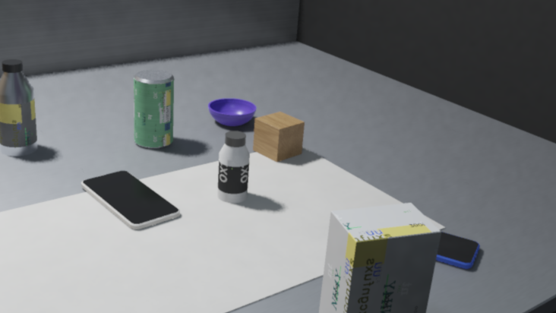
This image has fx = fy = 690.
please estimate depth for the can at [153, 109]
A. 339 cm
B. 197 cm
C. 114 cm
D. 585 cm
C.

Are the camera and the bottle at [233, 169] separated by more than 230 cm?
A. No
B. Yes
A.

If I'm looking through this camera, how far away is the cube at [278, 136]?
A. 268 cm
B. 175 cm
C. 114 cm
C.

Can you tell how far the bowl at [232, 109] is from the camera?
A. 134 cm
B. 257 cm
A.

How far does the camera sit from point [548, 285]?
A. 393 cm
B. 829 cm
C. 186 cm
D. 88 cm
D.

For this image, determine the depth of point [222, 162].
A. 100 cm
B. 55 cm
A.

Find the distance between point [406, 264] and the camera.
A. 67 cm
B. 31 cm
A.

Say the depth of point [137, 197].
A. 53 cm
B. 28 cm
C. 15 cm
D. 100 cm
D.

